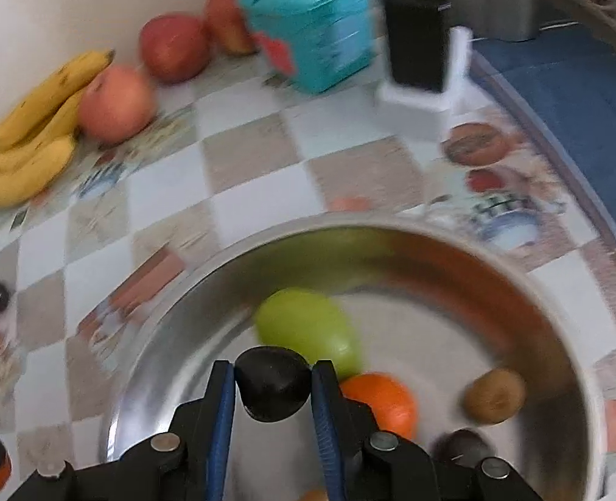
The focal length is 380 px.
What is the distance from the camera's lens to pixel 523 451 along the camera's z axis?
0.447ft

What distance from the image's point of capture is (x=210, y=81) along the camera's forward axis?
32.1cm

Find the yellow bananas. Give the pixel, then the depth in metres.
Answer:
(27, 144), 0.312 metres

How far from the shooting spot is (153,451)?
0.068 metres

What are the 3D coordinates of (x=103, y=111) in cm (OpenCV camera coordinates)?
(-17.0, -12.2, 26.7)

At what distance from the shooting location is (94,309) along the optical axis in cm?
22.6

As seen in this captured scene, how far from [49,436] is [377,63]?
0.384m

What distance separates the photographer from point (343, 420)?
0.085 metres

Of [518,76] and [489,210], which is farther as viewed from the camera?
[518,76]

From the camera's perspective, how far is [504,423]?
0.147 metres

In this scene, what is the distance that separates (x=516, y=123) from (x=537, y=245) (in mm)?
100

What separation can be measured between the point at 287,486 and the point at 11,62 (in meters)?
0.508

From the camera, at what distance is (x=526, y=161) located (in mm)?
213

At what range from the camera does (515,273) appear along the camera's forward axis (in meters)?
0.151

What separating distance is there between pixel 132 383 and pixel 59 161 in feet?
0.814

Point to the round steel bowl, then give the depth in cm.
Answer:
(562, 345), 13.2 cm

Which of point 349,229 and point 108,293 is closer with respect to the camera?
point 349,229

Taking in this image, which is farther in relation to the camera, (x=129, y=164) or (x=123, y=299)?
(x=129, y=164)

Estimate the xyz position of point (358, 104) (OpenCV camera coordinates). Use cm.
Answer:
(4.0, -11.0, 26.4)
